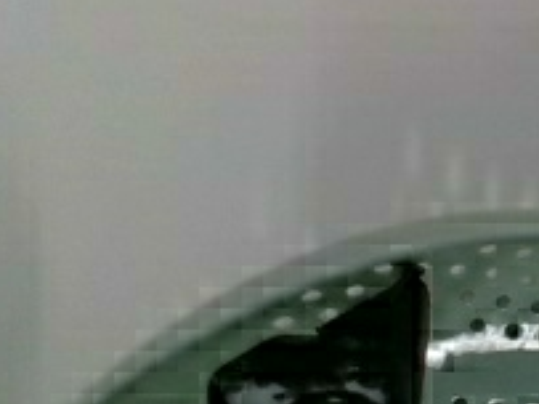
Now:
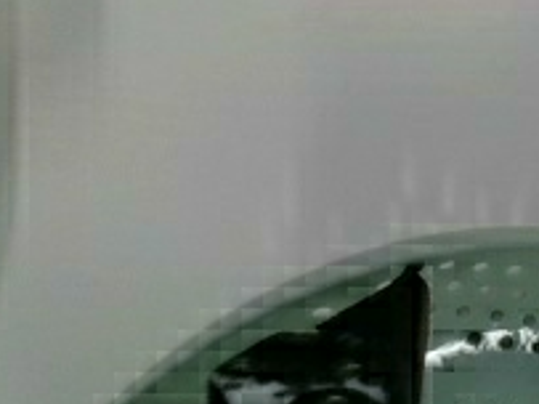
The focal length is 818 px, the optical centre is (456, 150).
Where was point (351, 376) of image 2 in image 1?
on the gripper
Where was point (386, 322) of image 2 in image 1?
on the gripper
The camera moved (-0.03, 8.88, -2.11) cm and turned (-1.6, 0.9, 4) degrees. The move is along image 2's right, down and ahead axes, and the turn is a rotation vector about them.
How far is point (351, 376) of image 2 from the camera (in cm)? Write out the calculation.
Match in image 1: it moves with the camera, so can't triangulate
Estimated depth ≈ 11.3 cm
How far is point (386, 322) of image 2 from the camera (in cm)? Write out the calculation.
Match in image 1: it moves with the camera, so can't triangulate
Estimated depth ≈ 13.0 cm
